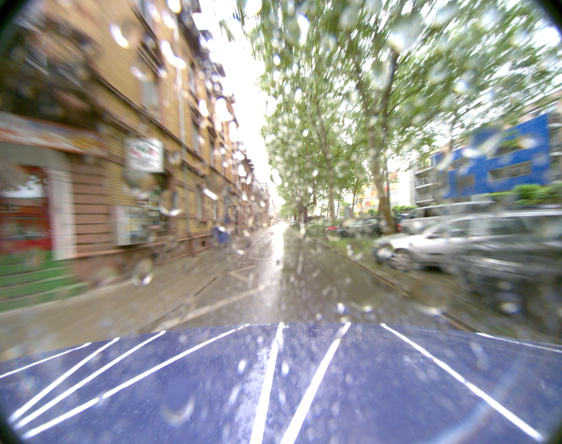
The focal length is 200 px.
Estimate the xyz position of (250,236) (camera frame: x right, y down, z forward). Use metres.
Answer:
(-3.49, 1.32, 21.80)

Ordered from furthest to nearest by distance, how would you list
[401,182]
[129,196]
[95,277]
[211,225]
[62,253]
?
[401,182] > [211,225] > [129,196] > [95,277] > [62,253]

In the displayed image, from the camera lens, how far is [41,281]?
13.5 ft

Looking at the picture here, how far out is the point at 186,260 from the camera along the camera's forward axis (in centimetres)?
856

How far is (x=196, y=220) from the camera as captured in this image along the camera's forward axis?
10287 mm

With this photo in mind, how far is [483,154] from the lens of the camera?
25.0 m

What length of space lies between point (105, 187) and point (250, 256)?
6.04m

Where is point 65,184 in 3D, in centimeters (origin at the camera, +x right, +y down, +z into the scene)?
(-473, -87, 431)

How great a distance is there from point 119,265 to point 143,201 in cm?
238

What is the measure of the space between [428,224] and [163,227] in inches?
342

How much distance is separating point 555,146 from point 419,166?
18248mm

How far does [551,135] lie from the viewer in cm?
1980

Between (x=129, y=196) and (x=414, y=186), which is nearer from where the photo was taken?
(x=129, y=196)

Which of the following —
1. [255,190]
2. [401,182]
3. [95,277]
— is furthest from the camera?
[401,182]

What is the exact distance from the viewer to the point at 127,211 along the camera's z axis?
5191mm

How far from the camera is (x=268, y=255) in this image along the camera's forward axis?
9735 mm

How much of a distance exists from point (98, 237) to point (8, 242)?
172 cm

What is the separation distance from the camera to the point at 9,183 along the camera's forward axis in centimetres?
438

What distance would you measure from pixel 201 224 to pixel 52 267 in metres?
6.52

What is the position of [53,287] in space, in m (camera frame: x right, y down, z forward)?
(-4.66, 1.28, 4.03)

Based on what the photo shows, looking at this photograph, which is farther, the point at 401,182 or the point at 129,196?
the point at 401,182

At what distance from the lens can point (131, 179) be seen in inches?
227

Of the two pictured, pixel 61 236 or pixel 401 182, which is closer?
pixel 61 236
